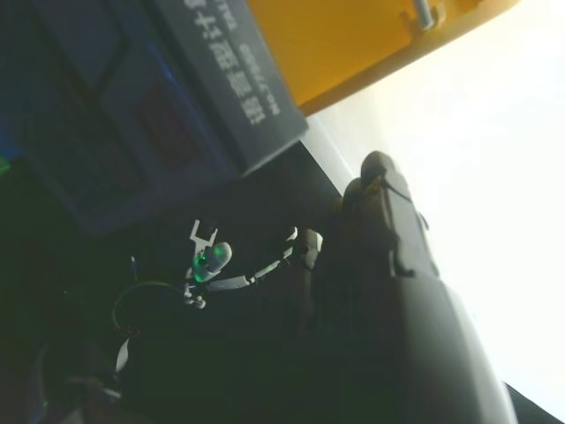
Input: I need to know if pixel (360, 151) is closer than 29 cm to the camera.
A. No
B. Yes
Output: A.
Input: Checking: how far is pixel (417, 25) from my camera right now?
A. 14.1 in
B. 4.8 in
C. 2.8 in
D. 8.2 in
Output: D.
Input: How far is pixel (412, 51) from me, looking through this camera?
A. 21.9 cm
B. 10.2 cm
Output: A.
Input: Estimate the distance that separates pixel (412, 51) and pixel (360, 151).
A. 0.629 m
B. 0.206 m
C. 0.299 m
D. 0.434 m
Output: C.
